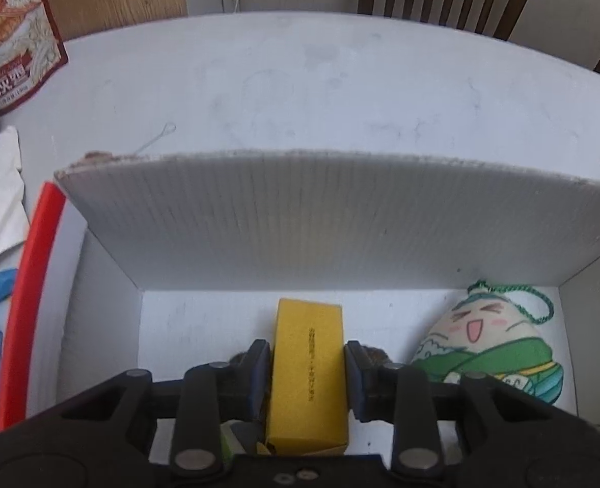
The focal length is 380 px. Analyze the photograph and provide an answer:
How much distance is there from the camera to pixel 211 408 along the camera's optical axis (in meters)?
0.077

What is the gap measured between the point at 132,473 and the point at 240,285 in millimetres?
154

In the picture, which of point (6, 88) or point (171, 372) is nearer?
point (171, 372)

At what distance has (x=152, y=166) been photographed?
0.393ft

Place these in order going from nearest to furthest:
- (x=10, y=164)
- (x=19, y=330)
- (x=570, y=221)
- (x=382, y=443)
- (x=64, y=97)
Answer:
(x=19, y=330)
(x=570, y=221)
(x=382, y=443)
(x=10, y=164)
(x=64, y=97)

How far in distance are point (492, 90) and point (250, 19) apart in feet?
0.826

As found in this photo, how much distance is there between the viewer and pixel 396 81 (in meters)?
0.303

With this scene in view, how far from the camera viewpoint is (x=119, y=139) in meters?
0.265

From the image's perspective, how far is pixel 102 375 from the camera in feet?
0.477

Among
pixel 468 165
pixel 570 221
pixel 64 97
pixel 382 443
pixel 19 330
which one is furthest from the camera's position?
pixel 64 97

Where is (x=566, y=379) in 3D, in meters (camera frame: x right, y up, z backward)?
(0.170, -0.084, -0.188)

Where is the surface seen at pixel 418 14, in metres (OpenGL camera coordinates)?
(0.309, 0.613, -0.839)

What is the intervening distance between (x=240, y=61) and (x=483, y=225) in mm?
256

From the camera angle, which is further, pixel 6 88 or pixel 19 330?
pixel 6 88

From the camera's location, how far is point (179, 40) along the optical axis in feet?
1.071

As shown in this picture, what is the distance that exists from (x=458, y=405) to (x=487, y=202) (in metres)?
0.085

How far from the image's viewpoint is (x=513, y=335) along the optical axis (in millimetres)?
149

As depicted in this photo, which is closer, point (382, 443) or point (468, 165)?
point (468, 165)

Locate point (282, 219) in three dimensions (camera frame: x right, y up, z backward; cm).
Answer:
(-0.7, 1.0, -15.0)

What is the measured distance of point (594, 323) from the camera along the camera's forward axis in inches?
6.87

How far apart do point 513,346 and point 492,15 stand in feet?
3.362

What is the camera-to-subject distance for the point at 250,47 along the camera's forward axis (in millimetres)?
319

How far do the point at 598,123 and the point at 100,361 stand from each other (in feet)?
1.603
